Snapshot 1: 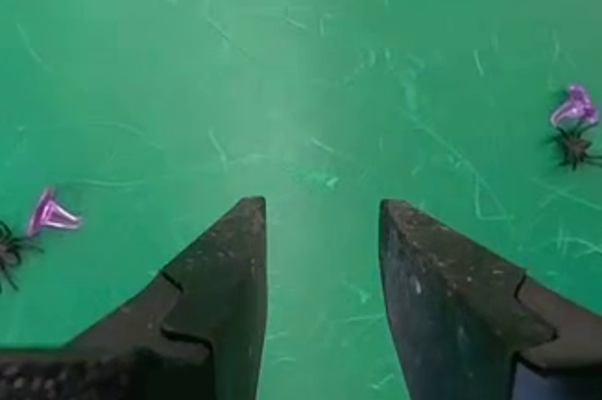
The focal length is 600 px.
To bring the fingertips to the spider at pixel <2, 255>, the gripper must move 0.131 meters left, 0.093 meters down and 0.133 meters forward.
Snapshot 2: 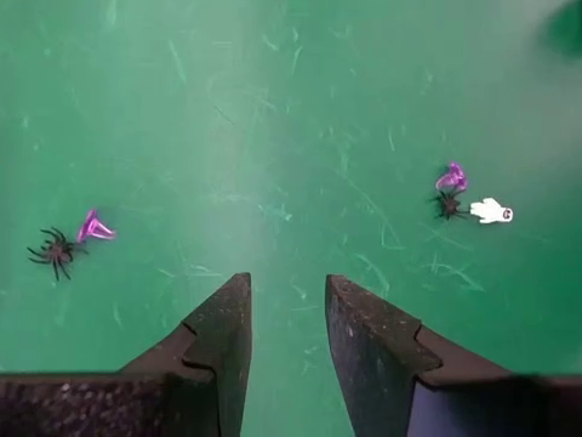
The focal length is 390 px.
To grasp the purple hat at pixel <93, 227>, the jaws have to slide left.
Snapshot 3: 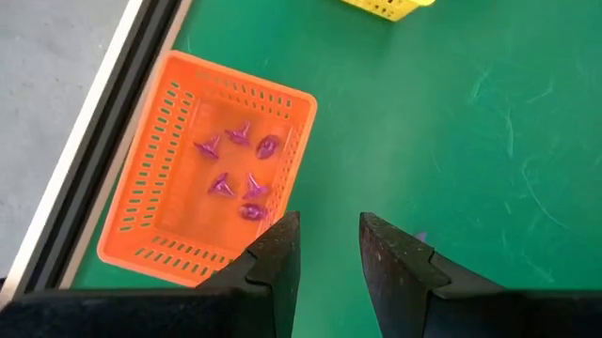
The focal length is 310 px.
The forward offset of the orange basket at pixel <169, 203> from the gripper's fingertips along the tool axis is 0.136 meters.
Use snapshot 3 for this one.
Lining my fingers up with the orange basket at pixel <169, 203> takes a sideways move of 0.124 meters left.
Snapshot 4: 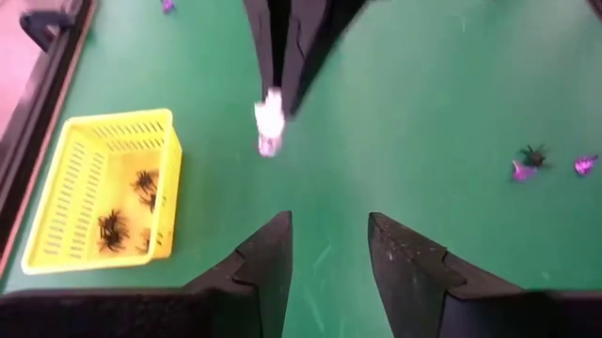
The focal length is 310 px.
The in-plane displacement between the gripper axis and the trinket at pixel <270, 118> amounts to 0.028 meters left and 0.026 meters up.
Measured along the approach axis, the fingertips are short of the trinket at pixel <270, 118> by 0.069 meters.
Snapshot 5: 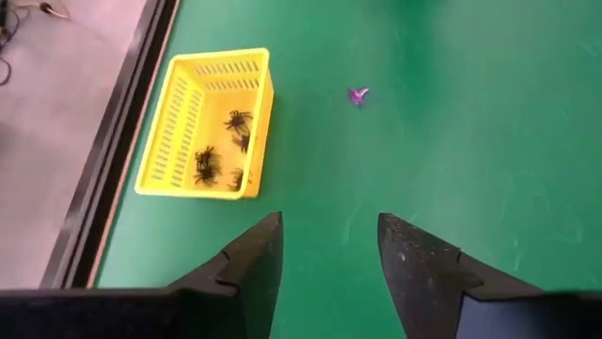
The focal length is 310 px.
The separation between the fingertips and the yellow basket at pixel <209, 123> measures 0.282 meters.
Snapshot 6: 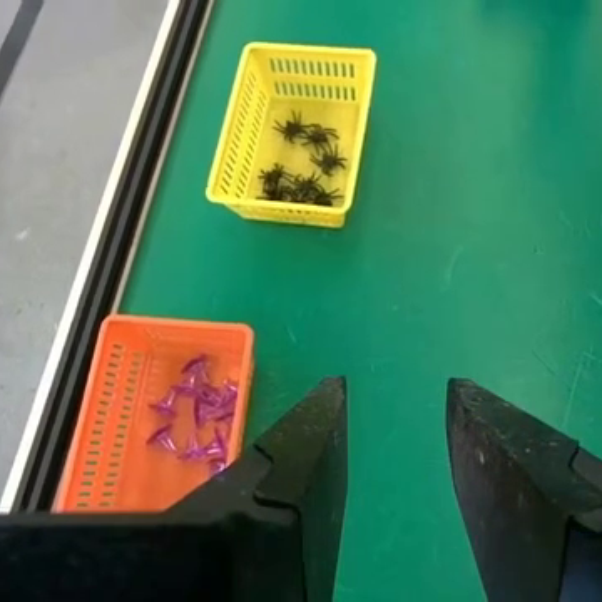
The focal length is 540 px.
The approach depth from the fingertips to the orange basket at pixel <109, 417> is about 0.247 meters.
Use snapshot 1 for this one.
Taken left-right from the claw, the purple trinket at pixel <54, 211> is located 0.110 meters left.
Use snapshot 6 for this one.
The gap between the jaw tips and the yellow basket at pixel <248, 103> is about 0.415 meters.
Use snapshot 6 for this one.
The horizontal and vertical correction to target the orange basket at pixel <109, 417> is 0.187 meters left and 0.155 meters down.
